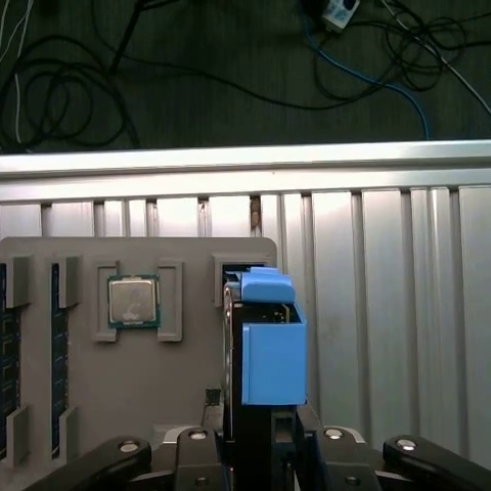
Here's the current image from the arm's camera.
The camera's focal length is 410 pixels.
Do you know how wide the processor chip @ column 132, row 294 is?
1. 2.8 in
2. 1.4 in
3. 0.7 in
2.
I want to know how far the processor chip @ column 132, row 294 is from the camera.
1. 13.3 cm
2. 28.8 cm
2.
